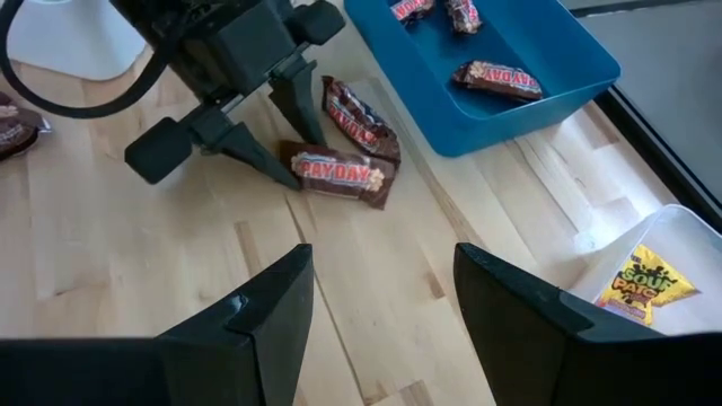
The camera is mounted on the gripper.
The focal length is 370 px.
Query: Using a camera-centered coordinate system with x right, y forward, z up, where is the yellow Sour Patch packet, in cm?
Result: [22.1, 28.0, -6.4]
